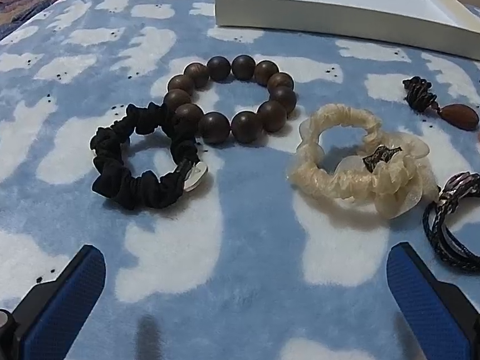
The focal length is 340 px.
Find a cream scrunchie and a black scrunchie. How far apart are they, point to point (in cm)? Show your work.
Cream scrunchie: pixel (397, 185), depth ≈ 15.2 cm
Black scrunchie: pixel (115, 182), depth ≈ 16.5 cm
Difference across the image ≈ 13.8 cm
Depth difference = 16.5 - 15.2 = 1.3 cm
Straight-line distance = √(difference across the image² + depth difference²) = √(13.8² + 1.3²) = 13.9 cm
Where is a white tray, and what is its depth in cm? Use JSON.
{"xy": [412, 21], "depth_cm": 31.3}
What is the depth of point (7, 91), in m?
0.257
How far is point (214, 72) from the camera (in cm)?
26.1
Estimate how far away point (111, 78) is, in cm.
26.7
